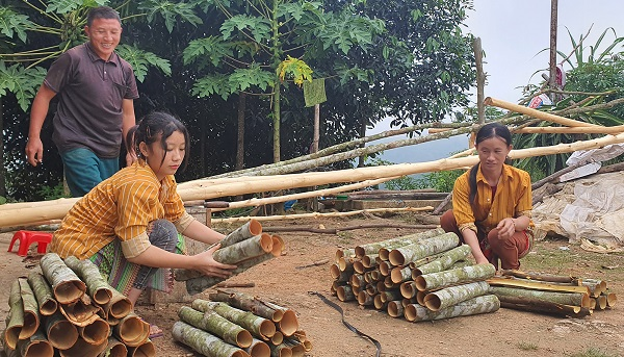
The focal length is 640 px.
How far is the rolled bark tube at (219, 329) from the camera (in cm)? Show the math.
Opposite edges: (179, 308), (252, 343)
True size ≈ 39.1 cm
Size in the image = √((252 − 179)² + (343 − 308)²) = 81 px
Distance = focal length × true size / size in the image = 640 × 39.1 / 81 = 308.9 cm
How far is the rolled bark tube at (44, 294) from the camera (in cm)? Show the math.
Opposite edges: (34, 271), (51, 315)
True size ≈ 18.8 cm
Size in the image = √((51 − 34)² + (315 − 271)²) = 47 px
Distance = focal length × true size / size in the image = 640 × 18.8 / 47 = 256.0 cm
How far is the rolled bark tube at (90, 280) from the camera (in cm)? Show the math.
Opposite edges: (71, 256), (107, 303)
True size ≈ 24.5 cm
Size in the image = √((107 − 71)² + (303 − 256)²) = 59 px
Distance = focal length × true size / size in the image = 640 × 24.5 / 59 = 265.8 cm
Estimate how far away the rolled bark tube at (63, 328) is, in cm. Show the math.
Opposite edges: (45, 318), (74, 344)
True size ≈ 15.3 cm
Size in the image = √((74 − 45)² + (344 − 318)²) = 39 px
Distance = focal length × true size / size in the image = 640 × 15.3 / 39 = 251.1 cm
